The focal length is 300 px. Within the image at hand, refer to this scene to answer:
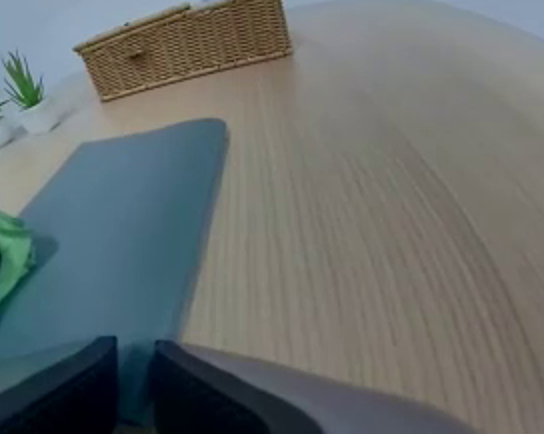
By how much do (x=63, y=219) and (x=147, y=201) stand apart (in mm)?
63

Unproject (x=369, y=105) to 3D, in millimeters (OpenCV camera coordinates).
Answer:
(83, -88, 252)

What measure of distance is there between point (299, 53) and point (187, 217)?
33.5 centimetres

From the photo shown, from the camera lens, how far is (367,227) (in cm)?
15.8

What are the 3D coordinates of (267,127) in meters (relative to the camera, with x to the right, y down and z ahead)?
(-0.002, -0.072, 0.247)

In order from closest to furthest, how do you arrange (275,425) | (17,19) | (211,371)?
(275,425), (211,371), (17,19)

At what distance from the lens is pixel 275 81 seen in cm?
32.6

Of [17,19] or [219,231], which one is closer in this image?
[219,231]

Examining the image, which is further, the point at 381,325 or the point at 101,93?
the point at 101,93

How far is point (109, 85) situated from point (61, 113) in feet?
0.417

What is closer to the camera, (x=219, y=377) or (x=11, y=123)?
(x=219, y=377)

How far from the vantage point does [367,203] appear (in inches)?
6.71

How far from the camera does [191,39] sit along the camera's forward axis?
0.361 meters

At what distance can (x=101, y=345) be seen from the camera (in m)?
0.089

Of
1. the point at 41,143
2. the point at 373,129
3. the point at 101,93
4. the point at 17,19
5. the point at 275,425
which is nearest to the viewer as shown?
the point at 275,425

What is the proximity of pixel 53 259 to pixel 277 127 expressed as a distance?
19.3cm

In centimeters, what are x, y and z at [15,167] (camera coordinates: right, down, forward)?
(-31.1, -6.2, 27.6)

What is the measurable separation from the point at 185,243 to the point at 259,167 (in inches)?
3.23

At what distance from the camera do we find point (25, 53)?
71.8cm

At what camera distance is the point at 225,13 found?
1.132ft

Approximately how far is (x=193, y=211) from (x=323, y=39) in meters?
0.397

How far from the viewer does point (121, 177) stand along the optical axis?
0.197 meters

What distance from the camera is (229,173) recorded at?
0.206 metres
